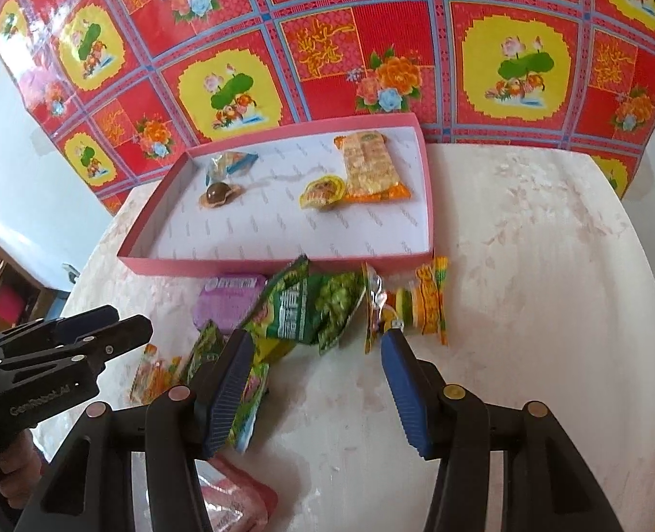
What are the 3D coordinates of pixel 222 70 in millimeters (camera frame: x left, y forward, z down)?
(105, 239, -197)

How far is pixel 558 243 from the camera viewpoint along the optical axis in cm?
17.1

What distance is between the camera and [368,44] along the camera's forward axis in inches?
8.10

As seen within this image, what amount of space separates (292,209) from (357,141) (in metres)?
0.089

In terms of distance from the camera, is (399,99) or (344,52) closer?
(344,52)

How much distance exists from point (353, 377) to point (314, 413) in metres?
0.031

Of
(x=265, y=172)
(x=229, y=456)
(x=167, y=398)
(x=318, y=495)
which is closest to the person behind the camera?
(x=167, y=398)

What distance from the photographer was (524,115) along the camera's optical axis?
22.1cm

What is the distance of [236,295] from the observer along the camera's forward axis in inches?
7.80

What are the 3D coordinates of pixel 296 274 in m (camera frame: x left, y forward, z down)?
(0.018, 0.171, 0.005)

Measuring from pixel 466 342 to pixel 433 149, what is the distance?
0.197m

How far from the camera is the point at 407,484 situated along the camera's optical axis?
12.2 centimetres

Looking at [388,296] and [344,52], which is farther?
[344,52]

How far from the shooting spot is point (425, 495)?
11.6 cm

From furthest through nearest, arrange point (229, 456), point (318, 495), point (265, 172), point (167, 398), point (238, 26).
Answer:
point (265, 172) → point (238, 26) → point (229, 456) → point (318, 495) → point (167, 398)

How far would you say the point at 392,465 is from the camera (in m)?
0.131

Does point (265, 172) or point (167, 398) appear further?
point (265, 172)

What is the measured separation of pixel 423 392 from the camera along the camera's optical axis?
3.07 inches

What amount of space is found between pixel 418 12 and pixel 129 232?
343mm

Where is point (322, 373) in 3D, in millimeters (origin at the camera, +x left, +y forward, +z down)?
(2, 170, 64)

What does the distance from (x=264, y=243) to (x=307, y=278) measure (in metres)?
0.086

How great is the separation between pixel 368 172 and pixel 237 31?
18.6 cm

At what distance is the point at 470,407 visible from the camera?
68 mm
